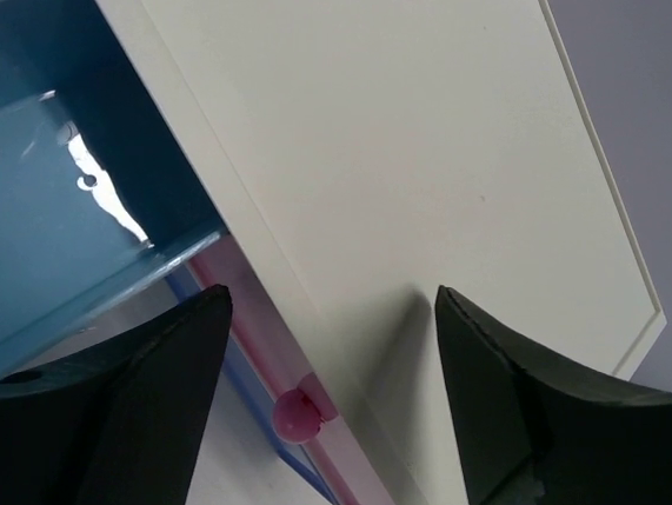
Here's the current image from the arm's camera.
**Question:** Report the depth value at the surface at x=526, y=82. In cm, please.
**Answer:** roughly 18.3 centimetres

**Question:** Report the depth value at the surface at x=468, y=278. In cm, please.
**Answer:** roughly 16.2 centimetres

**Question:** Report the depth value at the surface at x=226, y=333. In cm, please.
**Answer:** roughly 14.9 centimetres

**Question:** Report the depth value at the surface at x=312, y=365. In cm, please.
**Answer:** roughly 12.8 centimetres

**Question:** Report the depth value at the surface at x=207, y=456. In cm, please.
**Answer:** roughly 27.0 centimetres

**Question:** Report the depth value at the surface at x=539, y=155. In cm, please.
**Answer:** roughly 18.5 centimetres

